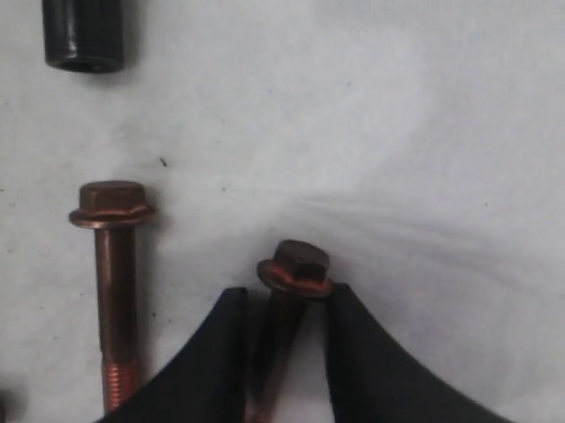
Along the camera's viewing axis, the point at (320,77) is one hundred fifteen millimetres out.
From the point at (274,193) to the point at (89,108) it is fifty-four millimetres.
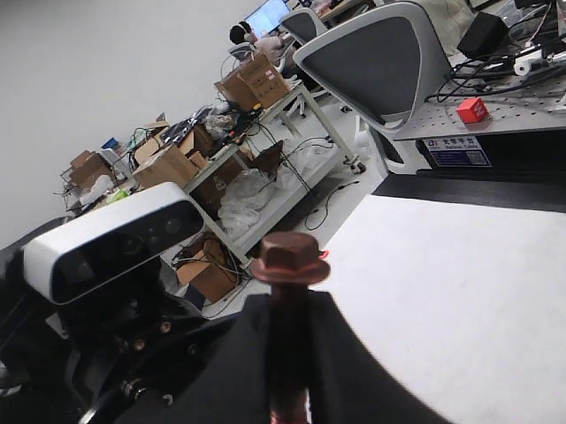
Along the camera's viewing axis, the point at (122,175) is two thousand nine hundred sixty-six millimetres out.
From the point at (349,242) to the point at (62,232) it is six hundred one millimetres.
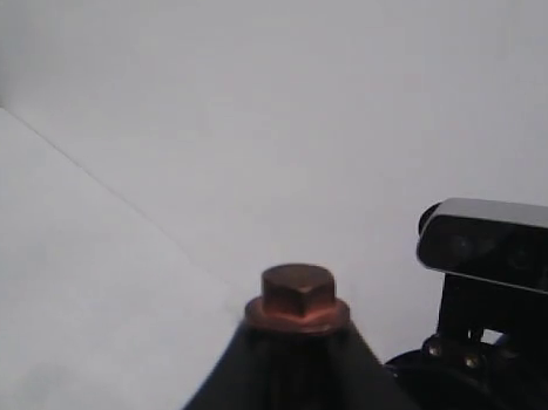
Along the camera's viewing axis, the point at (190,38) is six hundred thirty millimetres out.
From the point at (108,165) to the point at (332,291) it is six hundred twenty-eight millimetres.
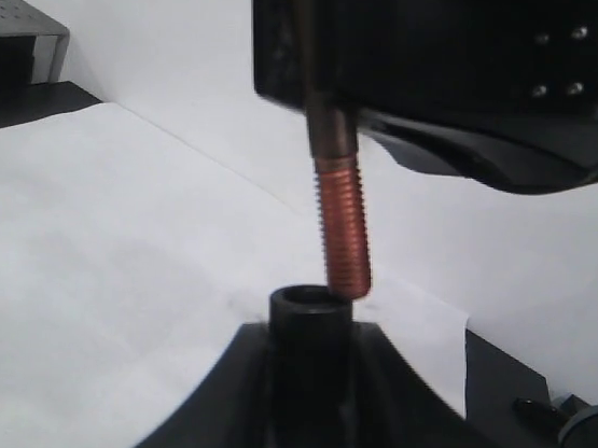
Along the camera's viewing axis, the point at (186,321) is four hundred seventy millimetres out.
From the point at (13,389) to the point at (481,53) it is three hundred sixty-four millimetres.
